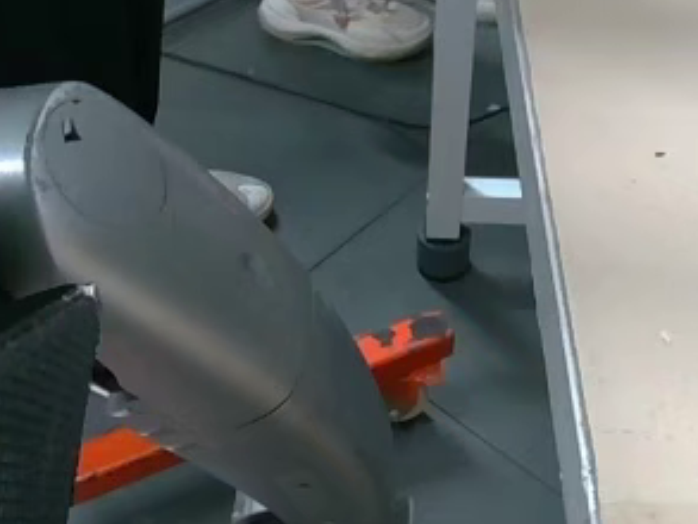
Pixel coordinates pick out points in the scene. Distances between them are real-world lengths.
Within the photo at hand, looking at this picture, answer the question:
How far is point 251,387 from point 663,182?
257 millimetres

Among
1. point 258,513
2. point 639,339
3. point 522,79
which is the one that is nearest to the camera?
point 639,339

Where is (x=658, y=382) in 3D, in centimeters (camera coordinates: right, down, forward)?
(3.8, 1.5, 11.8)

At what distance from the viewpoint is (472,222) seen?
1181 mm

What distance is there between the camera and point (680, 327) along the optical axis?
12.4 centimetres

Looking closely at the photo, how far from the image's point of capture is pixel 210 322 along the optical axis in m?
0.353

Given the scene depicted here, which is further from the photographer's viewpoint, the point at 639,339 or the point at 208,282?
the point at 208,282

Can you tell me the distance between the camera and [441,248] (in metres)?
1.106

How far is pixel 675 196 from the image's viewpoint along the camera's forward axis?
0.467 ft

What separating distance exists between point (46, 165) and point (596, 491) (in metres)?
0.228

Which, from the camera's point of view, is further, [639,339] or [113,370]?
[113,370]

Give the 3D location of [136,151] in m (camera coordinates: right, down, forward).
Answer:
(-0.074, -0.039, 0.327)

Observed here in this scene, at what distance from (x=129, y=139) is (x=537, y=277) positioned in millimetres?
218

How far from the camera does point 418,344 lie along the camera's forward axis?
89.7 centimetres

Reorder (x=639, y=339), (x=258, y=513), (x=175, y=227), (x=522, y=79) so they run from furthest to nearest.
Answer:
(x=258, y=513), (x=175, y=227), (x=522, y=79), (x=639, y=339)

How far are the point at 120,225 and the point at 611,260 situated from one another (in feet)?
0.693

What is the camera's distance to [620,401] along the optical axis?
11.6 cm

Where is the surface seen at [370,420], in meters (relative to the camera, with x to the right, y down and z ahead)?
(0.011, 0.077, 0.468)

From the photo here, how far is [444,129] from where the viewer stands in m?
0.992

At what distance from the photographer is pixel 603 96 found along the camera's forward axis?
6.26 inches

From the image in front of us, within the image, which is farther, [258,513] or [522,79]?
[258,513]

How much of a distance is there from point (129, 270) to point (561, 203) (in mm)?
204

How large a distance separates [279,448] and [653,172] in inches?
11.64
